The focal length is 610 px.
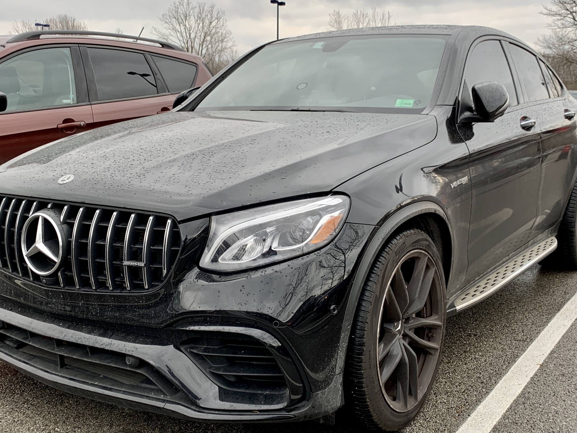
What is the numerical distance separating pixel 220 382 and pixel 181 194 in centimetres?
63

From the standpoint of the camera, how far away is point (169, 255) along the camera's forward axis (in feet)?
6.45

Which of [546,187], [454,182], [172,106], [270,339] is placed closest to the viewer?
[270,339]

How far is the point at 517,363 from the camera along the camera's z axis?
3.13 m

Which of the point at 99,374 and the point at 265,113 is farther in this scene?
the point at 265,113

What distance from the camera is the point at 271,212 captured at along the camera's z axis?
2006 millimetres

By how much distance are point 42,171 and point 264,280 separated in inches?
43.0

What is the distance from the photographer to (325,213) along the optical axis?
2.05m

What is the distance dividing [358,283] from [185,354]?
625 mm

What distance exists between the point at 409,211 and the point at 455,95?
95cm

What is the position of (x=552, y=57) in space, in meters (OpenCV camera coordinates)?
(23.03, -13.92, 53.75)

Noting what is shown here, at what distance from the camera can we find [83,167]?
2.33m

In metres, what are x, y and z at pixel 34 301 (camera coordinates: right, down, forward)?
(-0.94, 0.32, 2.22)

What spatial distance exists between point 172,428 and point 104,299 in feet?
2.40

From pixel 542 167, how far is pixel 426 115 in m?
1.32

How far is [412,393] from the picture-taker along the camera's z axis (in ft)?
8.13

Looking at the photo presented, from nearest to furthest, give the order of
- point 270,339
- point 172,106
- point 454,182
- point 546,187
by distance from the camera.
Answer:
point 270,339 < point 454,182 < point 546,187 < point 172,106

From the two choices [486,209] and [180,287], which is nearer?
[180,287]

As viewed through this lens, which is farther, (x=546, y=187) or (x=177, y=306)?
(x=546, y=187)

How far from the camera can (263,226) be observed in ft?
6.51

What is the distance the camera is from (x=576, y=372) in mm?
3014

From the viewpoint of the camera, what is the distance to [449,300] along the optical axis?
285 cm

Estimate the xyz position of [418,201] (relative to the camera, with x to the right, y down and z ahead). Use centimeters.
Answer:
(52, -6, 243)
